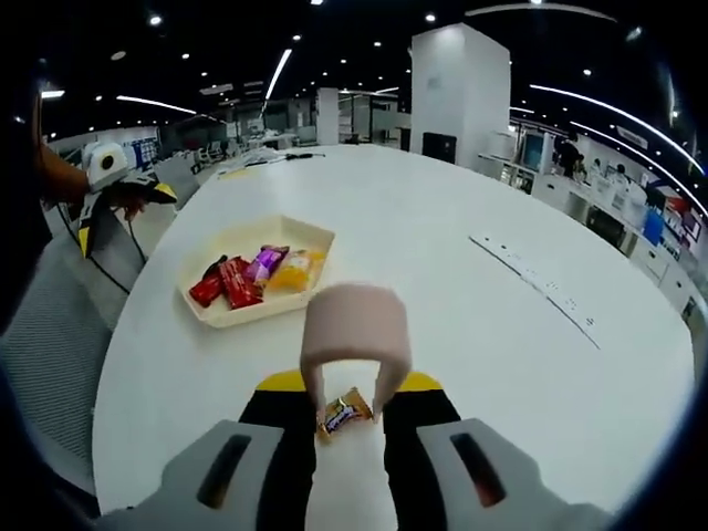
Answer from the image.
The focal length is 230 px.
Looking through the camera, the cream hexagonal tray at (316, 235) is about 317 mm away.
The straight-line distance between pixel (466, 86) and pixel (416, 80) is 930 mm.
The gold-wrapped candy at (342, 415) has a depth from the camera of 136 mm.
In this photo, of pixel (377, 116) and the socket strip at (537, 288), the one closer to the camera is the socket strip at (537, 288).
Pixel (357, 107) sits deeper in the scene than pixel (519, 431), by 5483 mm.
